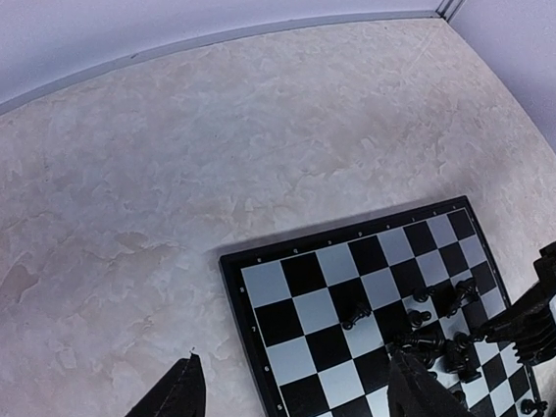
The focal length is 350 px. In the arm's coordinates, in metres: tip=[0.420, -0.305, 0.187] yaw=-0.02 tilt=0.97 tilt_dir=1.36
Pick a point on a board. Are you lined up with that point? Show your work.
Board: pixel (320, 373)
Spot straight below the gripper: (236, 372)
Gap right in the image ≈ 0.063 m
Gap up in the image ≈ -0.001 m
Image right, in the arm's axes = (cos(yaw), sin(yaw)) = (cos(-0.02), sin(-0.02)) = (1.000, -0.020)
Image up, in the arm's axes = (-sin(yaw), cos(yaw)) = (0.020, 1.000)
Move = gap right × image right + gap up × image up = 0.063 × (1.000, -0.020) + (-0.001) × (0.020, 1.000) = (0.063, -0.002) m
Goal = tip + move = (0.420, -0.305) + (0.063, -0.002) = (0.483, -0.307) m
Distance to move = √(0.063² + (-0.002)²) = 0.063 m
Lined up (within 0.02 m)? 0.063 ≥ 0.02, so no
